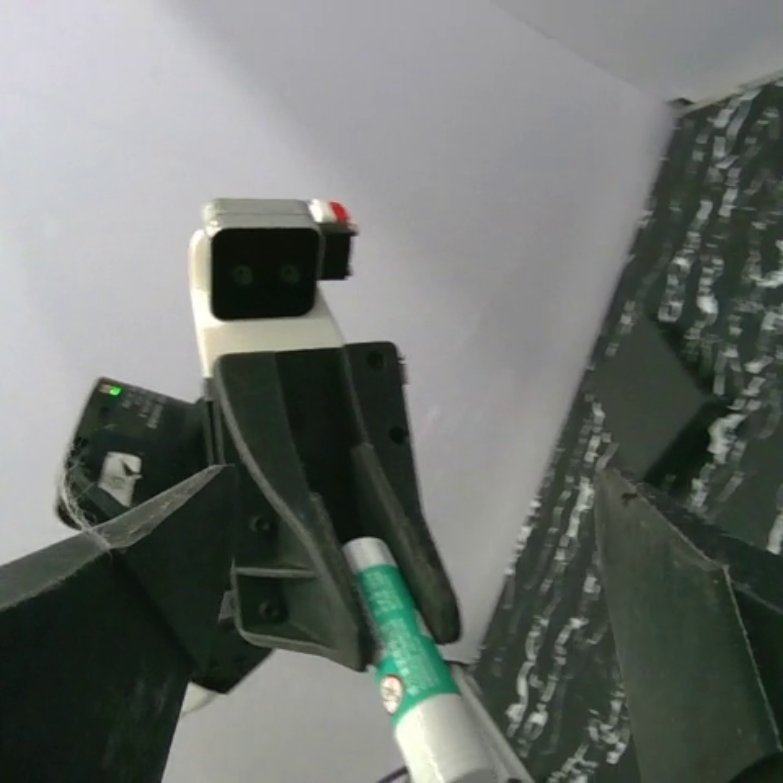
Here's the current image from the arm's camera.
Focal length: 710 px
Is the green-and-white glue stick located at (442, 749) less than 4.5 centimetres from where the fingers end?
no
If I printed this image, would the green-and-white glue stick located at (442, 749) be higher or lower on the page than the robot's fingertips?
lower
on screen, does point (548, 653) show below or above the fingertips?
below
